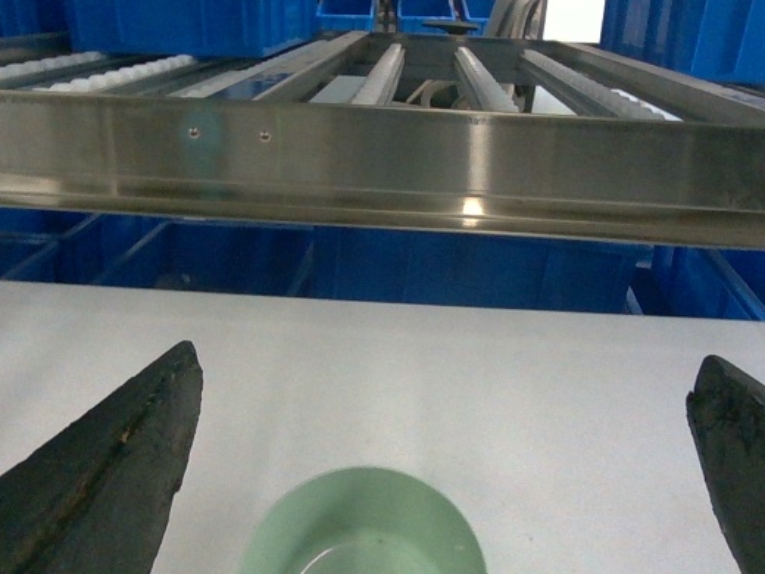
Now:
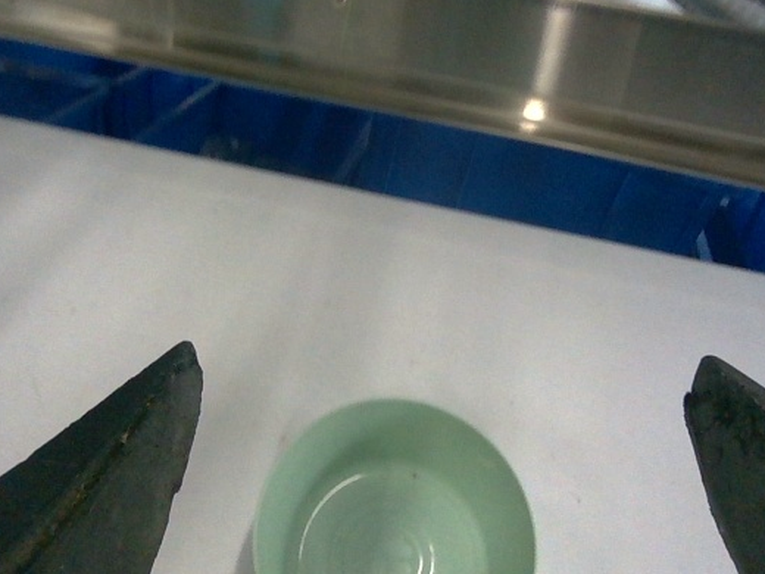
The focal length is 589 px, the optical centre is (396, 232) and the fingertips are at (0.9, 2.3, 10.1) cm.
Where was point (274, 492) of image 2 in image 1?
[249, 569]
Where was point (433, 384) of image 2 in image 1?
[386, 457]
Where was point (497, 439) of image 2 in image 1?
[453, 497]
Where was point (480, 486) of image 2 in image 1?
[439, 539]
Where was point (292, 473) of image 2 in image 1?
[264, 550]
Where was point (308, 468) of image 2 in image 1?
[280, 547]
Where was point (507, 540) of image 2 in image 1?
out of view
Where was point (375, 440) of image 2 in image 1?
[340, 513]
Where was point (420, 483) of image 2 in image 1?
[386, 548]
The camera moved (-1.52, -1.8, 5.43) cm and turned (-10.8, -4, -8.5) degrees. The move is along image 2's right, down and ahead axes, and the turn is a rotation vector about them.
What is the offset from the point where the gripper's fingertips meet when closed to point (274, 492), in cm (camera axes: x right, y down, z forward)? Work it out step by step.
Same point in image 1: (249, 569)
Lens distortion: small
Without the rotation = (249, 569) rotated by (10.8, 4, 8.5) degrees = (266, 411)
Shift in y = 411 − 492 = -81 px
Pixels from centre = 411 − 232 = 179 px
Depth = (focal length × move down − pixels from centre × move ahead) / shift = (589 × (-1.8) − 179 × 5.43) / (-81) = (-1060.2 − 971.97) / (-81) = -2032.17 / (-81) = 25.1 cm
Right of the camera = (x − centre x) × depth / focal length = (274 − 396) × 25.1 / 589 = -5.2 cm
Down from the camera = (y − centre y) × depth / focal length = (492 − 232) × 25.1 / 589 = 11.1 cm
From the fingertips = (right, down, depth) − fingertips = (-5.2, 11.1, 25.1) − (0.9, 2.3, 10.1) = (-6.1, 8.8, 15.0) cm
Between the fingers? no
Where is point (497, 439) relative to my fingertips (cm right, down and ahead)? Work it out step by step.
Same point in image 1: (453, 497)
Lens distortion: small
Without the rotation = (453, 497) rotated by (10.8, 4, 8.5) degrees = (460, 382)
Shift in y = 382 − 439 = -57 px
Pixels from centre = 382 − 232 = 150 px
Depth = (focal length × move down − pixels from centre × move ahead) / shift = (589 × (-1.8) − 150 × 5.43) / (-57) = (-1060.2 − 814.5) / (-57) = -1874.7 / (-57) = 32.9 cm
Right of the camera = (x − centre x) × depth / focal length = (497 − 396) × 32.9 / 589 = 5.6 cm
Down from the camera = (y − centre y) × depth / focal length = (439 − 232) × 32.9 / 589 = 11.6 cm
From the fingertips = (right, down, depth) − fingertips = (5.6, 11.6, 32.9) − (0.9, 2.3, 10.1) = (4.7, 9.3, 22.8) cm
Between the fingers? no
